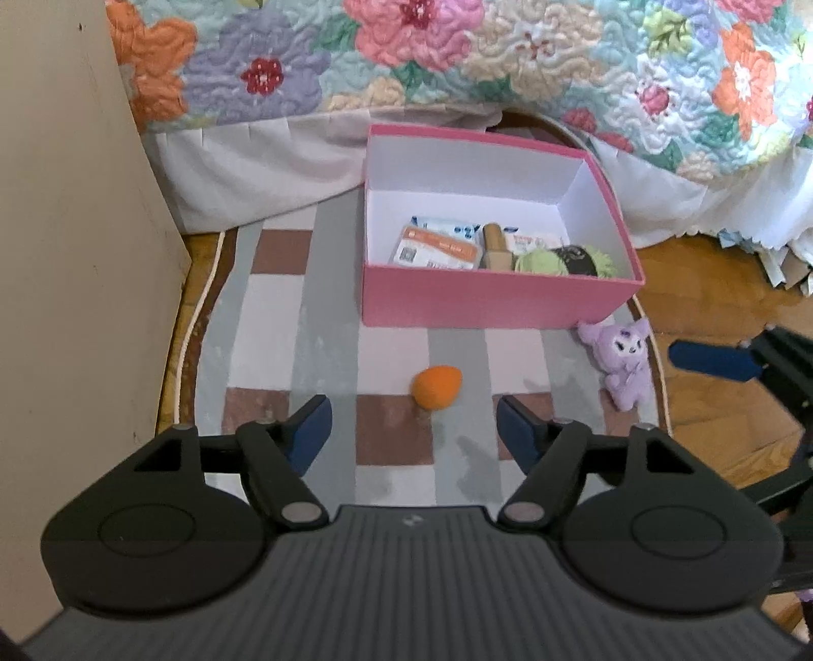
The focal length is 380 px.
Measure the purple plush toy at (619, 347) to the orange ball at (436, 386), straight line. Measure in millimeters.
219 mm
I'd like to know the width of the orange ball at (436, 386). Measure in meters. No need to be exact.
0.04 m
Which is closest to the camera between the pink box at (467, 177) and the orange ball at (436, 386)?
The orange ball
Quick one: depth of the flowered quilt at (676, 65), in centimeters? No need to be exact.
27 cm
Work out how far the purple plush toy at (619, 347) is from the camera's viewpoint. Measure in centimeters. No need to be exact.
38 cm
